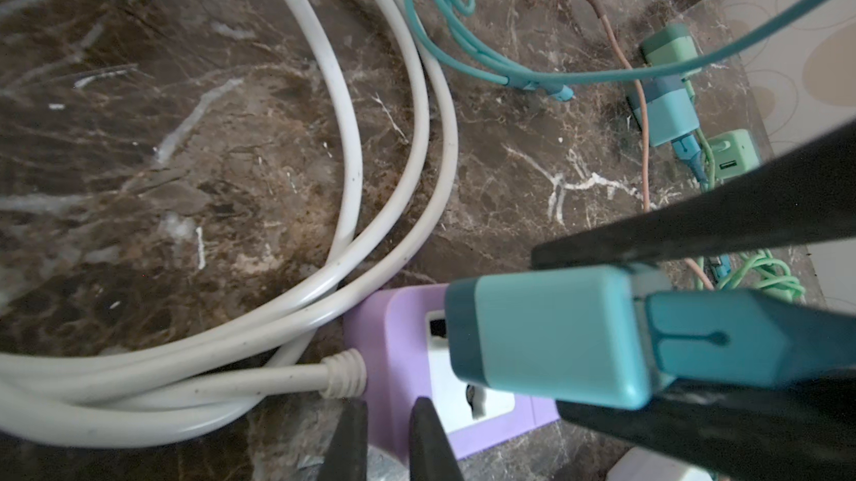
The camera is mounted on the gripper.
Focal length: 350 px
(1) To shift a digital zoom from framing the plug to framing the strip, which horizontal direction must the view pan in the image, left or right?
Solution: Left
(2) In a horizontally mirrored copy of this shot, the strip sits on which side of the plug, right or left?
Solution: Right
